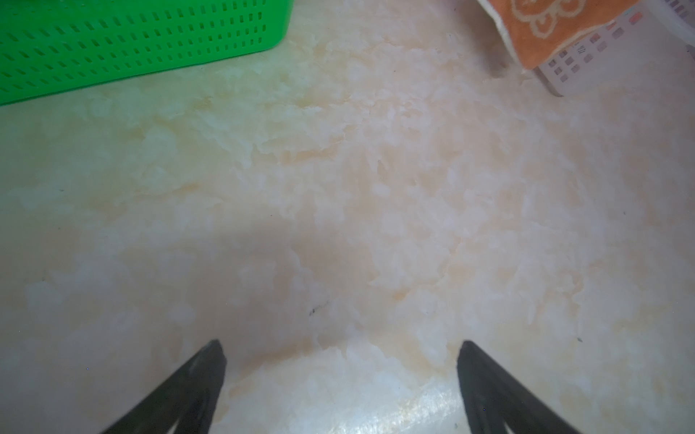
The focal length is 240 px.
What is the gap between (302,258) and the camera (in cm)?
18.8

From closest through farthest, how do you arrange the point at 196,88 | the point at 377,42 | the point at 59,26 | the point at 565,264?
the point at 59,26 → the point at 196,88 → the point at 565,264 → the point at 377,42

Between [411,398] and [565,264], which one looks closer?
[411,398]

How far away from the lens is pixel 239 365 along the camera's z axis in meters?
0.161

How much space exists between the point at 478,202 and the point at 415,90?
0.127 m

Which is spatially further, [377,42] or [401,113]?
[377,42]

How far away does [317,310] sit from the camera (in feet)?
0.589

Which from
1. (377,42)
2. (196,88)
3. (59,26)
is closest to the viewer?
(59,26)

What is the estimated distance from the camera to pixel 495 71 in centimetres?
29.3

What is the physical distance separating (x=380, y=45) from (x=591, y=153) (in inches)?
10.76

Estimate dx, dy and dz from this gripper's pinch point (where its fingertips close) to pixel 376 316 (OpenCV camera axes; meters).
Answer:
(0.029, 0.021, 0.093)

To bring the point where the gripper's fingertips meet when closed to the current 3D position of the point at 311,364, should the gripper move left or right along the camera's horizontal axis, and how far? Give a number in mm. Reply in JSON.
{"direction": "left", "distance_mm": 19}

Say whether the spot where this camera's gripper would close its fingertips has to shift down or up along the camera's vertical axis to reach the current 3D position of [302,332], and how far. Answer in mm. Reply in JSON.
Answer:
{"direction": "down", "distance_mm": 27}

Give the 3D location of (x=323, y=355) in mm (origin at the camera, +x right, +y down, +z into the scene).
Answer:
(-12, 92, 172)

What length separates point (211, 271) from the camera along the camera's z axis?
17.3cm

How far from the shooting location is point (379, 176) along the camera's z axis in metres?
0.221

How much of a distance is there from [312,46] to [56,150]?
22.4 centimetres

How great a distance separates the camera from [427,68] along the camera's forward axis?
0.891 feet

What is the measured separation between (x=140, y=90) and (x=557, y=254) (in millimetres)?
400

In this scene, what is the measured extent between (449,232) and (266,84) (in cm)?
21.0

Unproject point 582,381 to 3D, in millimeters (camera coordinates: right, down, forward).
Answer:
(205, 130, 205)

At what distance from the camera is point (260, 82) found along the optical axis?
0.224 metres

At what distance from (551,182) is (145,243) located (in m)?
0.377

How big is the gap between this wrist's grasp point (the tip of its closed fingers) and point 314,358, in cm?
8.9

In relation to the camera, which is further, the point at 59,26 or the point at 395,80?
the point at 395,80

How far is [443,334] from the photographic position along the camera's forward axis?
19.3 cm

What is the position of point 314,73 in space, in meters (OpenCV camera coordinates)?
(-0.024, -0.131, 0.239)
